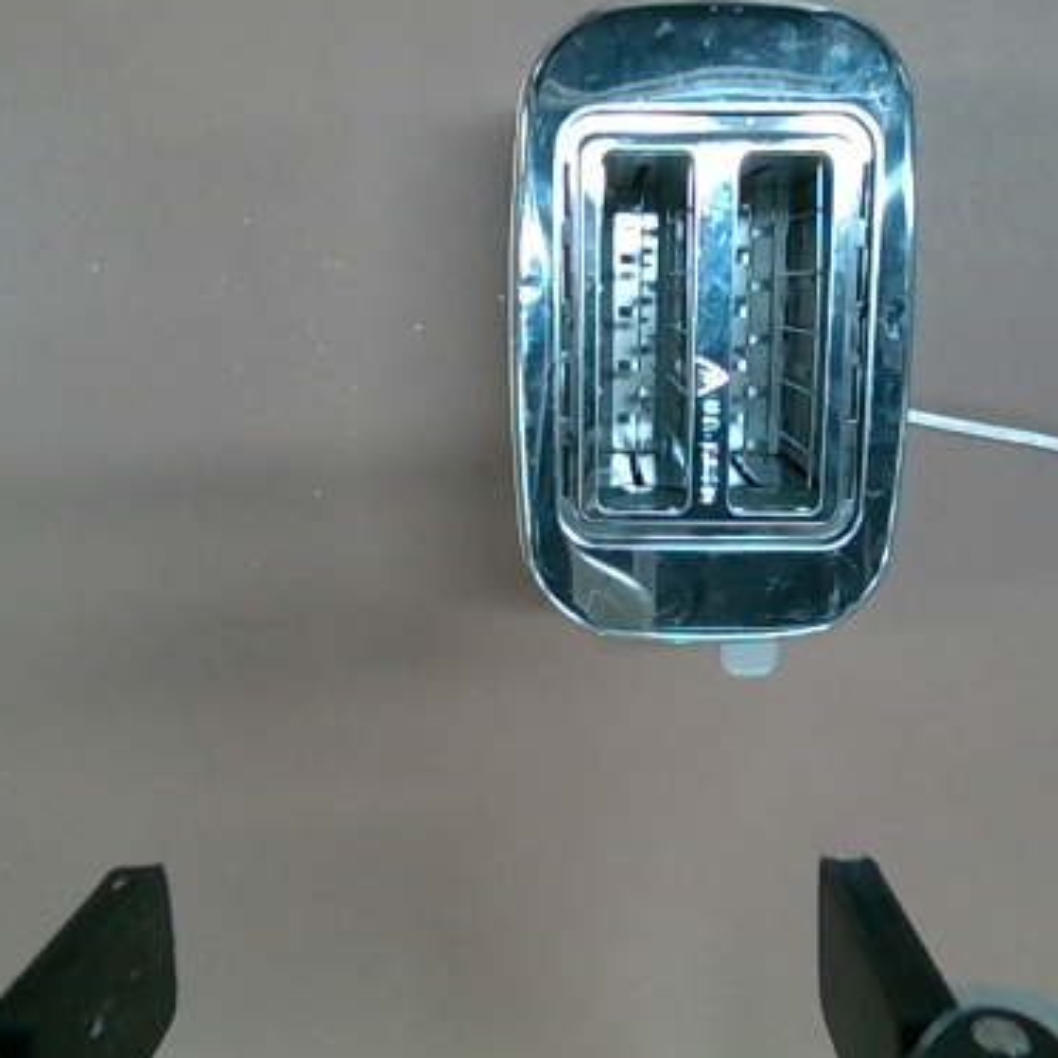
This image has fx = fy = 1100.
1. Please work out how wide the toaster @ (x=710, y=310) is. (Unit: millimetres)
roughly 154 millimetres
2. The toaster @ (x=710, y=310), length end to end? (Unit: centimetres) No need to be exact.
roughly 24 centimetres
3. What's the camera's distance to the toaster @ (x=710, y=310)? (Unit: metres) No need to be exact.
roughly 0.42 metres
